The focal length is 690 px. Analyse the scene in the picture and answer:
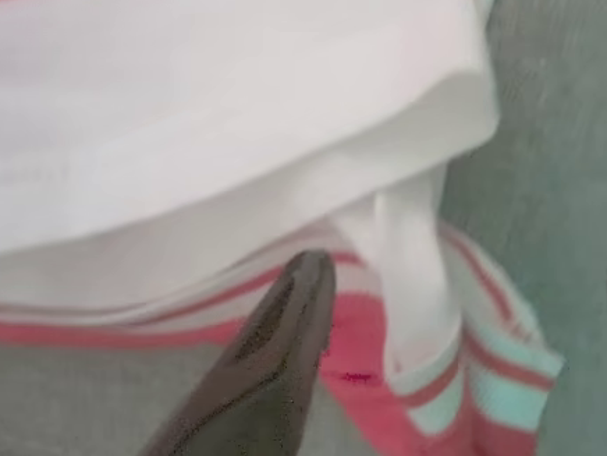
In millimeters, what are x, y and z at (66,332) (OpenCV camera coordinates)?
(-51, 23, 166)

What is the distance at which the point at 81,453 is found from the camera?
0.192 meters

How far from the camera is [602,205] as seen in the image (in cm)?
14.6

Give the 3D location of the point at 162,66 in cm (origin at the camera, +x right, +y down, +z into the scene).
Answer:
(-2.4, -2.9, 13.0)

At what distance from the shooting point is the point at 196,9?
0.129 m

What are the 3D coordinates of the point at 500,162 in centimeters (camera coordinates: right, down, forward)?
(4.4, -1.5, 15.1)

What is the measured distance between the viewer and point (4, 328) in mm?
168

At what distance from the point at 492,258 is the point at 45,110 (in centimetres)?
9.5

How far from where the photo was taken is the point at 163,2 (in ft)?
0.427

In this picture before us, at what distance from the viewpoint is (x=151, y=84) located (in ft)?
0.428

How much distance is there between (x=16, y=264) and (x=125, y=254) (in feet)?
0.068

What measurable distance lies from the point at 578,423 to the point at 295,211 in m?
0.086

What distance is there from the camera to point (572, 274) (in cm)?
15.0

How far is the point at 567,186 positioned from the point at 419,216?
5.0cm

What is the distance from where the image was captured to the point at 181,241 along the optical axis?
14.0 cm

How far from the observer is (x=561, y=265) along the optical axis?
0.150 m
